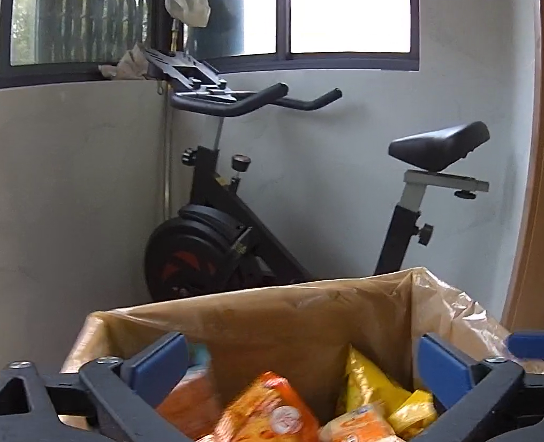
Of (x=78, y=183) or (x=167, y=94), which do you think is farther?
(x=167, y=94)

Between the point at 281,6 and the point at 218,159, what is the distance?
2.211 feet

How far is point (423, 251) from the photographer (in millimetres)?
1197

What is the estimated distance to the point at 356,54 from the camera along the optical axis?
1.30 m

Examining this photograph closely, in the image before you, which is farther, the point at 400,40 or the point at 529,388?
the point at 400,40

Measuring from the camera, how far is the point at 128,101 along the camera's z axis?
4.440ft

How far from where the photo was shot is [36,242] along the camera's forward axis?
108.1cm

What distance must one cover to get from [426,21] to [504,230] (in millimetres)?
668

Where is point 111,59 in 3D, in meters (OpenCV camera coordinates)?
(-0.648, -0.650, 1.445)

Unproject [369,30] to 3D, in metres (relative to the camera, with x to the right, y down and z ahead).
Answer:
(0.330, -0.675, 1.285)

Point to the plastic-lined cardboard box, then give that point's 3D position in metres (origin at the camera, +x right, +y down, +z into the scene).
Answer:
[309,310], at (0.032, 0.077, 0.344)

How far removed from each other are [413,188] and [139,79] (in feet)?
3.44

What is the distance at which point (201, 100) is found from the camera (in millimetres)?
940

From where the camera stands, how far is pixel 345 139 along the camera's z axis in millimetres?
1257

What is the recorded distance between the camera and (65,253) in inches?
46.57

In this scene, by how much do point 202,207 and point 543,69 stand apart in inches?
38.69

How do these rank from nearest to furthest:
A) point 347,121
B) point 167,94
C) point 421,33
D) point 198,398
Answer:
point 198,398 < point 421,33 < point 347,121 < point 167,94

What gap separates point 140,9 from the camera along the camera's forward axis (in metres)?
1.55
